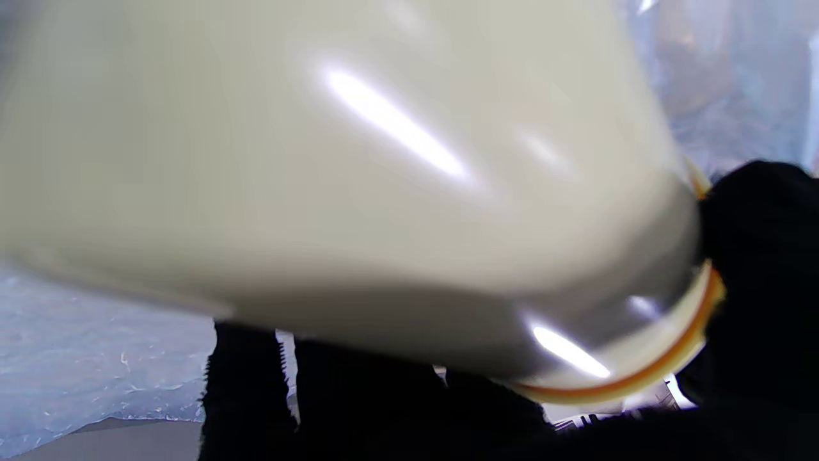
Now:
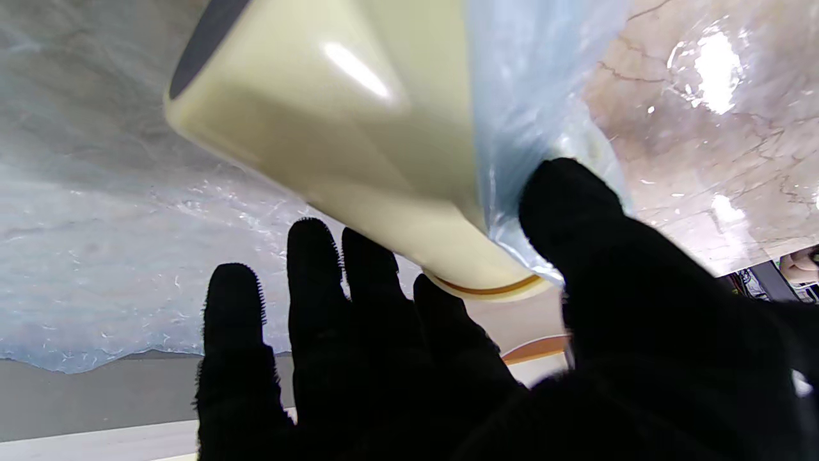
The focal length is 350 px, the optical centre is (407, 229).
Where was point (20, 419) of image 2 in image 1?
out of view
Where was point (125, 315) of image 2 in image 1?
[68, 394]
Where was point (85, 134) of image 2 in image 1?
out of view
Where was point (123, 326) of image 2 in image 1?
[68, 403]
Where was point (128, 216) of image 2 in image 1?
[47, 305]
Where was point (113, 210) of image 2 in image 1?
[27, 301]
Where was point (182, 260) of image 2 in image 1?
[126, 339]
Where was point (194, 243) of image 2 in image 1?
[138, 322]
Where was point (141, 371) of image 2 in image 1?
[94, 448]
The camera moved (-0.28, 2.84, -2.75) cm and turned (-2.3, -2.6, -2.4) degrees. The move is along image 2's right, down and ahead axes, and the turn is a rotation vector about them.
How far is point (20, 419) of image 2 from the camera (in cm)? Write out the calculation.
Match in image 1: out of view, so can't triangulate
Estimated depth ~ 29.0 cm
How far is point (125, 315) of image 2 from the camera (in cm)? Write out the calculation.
Match in image 1: (68, 394)
Lens distortion: too large to triangulate
Estimated depth ~ 30.3 cm
